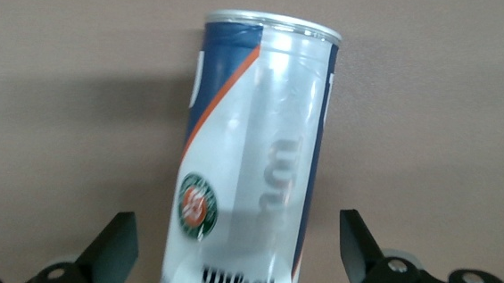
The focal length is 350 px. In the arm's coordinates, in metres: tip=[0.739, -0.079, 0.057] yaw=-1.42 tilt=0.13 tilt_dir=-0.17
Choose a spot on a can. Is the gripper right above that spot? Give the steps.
Can: pixel (266, 63)
Where the gripper would land: (239, 217)
Gap right in the image ≈ 0.013 m
Gap up in the image ≈ 0.071 m
Image right, in the arm's axes = (cos(yaw), sin(yaw)) = (cos(-1.42), sin(-1.42)) = (0.150, -0.989)
Image up, in the arm's axes = (-sin(yaw), cos(yaw)) = (0.989, 0.150)
Move = gap right × image right + gap up × image up = 0.013 × (0.150, -0.989) + 0.071 × (0.989, 0.150) = (0.072, -0.002) m
New position = tip + move = (0.739, -0.079) + (0.072, -0.002) = (0.811, -0.081) m
Distance to move = √(0.072² + (-0.002)²) = 0.072 m
Lined up (within 0.02 m)? 0.072 ≥ 0.02, so no
